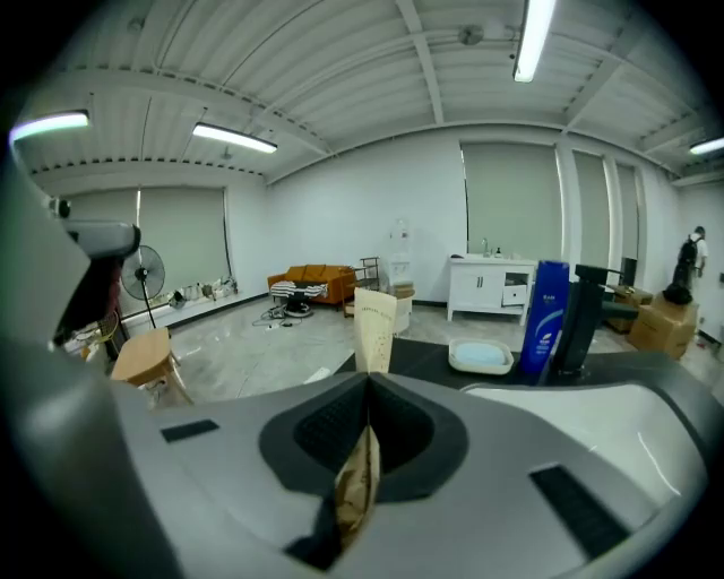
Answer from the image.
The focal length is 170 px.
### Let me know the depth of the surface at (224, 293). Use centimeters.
297.3 cm

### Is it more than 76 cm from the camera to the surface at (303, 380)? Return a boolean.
true

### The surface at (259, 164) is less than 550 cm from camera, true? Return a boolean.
true

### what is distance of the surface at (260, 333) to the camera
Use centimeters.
205.5 cm

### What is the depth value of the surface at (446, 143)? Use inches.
78.6 in

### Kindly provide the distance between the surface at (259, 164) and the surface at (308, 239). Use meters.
2.051 m

